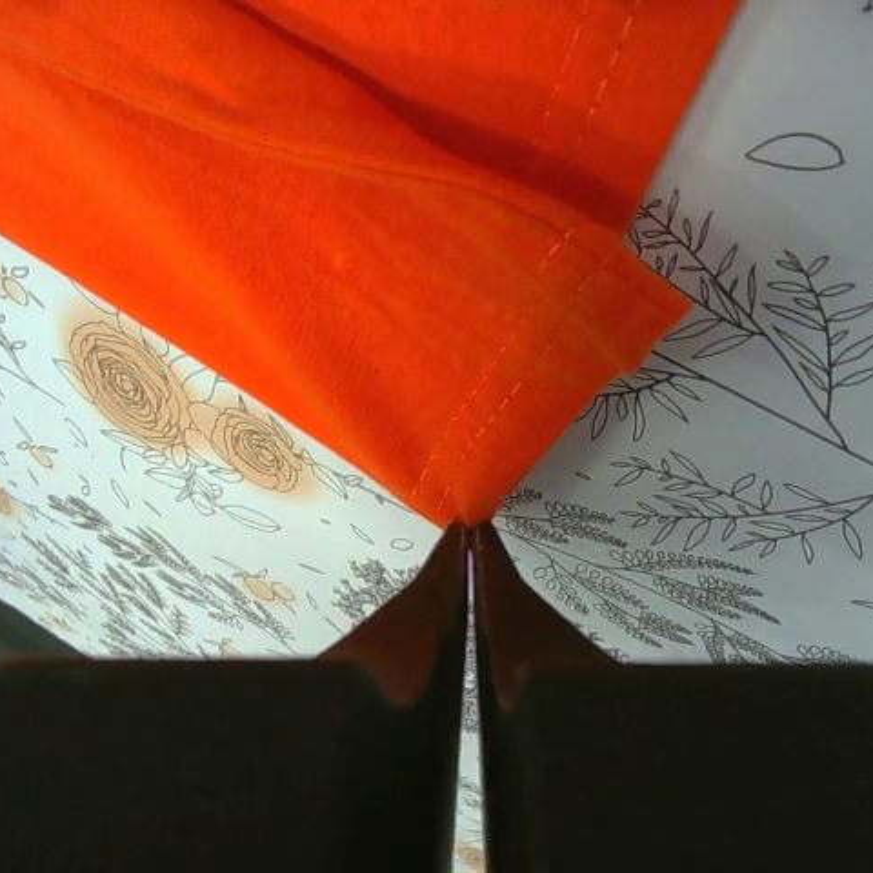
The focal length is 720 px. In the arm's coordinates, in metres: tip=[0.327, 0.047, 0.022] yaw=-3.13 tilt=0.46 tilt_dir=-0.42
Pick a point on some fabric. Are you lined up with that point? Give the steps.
Fabric: at (364, 204)
Spot straight below the gripper: (493, 500)
Error right in the picture: about -0.022 m
Error up in the picture: about 0.064 m
Picture right, in the arm's axes = (cos(yaw), sin(yaw)) = (cos(-3.13), sin(-3.13)) = (-1.000, -0.012)
Picture up, in the arm's axes = (-sin(yaw), cos(yaw)) = (0.012, -1.000)
Move = error right * picture right + error up * picture up = -0.022 * (-1.000, -0.012) + 0.064 * (0.012, -1.000) = (0.023, -0.064) m
Goal = tip + move = (0.327, 0.047) + (0.023, -0.064) = (0.350, -0.017) m
Distance to move = sqrt(0.023^2 + (-0.064)^2) = 0.068 m
Lined up (within 0.02 m)? 0.068 >= 0.02, so no
